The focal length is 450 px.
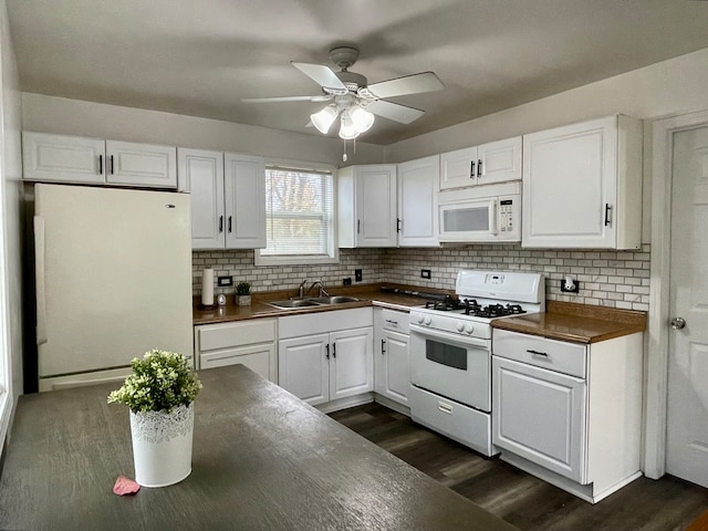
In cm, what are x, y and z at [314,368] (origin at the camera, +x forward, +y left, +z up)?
(362, 32, -83)

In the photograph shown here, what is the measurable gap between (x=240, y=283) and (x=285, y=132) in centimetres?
146

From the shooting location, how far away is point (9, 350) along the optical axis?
1.63 m

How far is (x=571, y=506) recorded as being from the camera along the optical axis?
2443 mm

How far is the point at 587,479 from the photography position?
95.7 inches

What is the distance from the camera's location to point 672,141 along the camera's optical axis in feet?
8.69

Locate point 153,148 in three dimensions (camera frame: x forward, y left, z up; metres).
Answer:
(3.18, 1.42, 0.83)

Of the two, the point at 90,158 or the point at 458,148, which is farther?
the point at 458,148

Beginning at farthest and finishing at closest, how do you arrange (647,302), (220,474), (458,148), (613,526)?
1. (458,148)
2. (647,302)
3. (613,526)
4. (220,474)

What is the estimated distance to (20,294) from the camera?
2.27 meters

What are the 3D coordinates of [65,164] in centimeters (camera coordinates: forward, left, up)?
(287, 184, 65)

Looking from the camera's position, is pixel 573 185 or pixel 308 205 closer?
pixel 573 185

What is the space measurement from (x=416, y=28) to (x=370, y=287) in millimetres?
2934

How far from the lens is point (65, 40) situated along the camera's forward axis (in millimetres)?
2256

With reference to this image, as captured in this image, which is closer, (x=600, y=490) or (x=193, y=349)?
(x=600, y=490)

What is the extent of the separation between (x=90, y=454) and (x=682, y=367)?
3.03 metres

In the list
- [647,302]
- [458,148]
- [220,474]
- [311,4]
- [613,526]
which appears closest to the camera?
[220,474]

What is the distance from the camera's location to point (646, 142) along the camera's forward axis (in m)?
2.69

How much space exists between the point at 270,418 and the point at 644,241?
2.47 meters

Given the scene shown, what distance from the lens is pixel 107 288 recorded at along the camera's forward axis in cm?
260

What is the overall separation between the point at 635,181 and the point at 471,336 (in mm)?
1353

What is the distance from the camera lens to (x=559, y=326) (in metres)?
2.66

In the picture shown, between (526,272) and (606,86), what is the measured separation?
1.35 m
